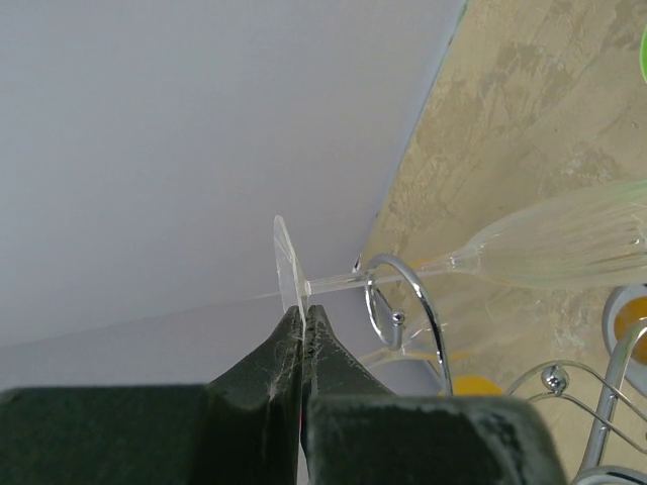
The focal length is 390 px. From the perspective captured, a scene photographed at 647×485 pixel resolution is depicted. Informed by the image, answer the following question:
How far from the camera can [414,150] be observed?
603mm

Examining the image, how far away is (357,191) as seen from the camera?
0.66 metres

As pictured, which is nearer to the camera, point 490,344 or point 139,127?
point 139,127

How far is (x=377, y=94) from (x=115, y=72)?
12.70 inches

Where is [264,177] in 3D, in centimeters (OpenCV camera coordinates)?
(-9.1, -9.7, 55.7)

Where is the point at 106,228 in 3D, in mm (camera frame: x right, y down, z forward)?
(-285, -22, 501)

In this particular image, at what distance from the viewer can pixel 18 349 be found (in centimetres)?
54.4

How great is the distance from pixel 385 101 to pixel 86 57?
365mm

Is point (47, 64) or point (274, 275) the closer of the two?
point (47, 64)

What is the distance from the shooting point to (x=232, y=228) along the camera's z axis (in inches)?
23.40

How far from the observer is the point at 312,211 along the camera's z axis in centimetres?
64.7

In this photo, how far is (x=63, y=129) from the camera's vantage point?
40.4 centimetres

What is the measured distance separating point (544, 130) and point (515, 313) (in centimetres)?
22.1

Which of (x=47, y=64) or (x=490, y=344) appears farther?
(x=490, y=344)

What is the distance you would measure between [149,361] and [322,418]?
0.63 meters

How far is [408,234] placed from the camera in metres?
0.64

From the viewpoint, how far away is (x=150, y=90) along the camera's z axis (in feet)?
1.36
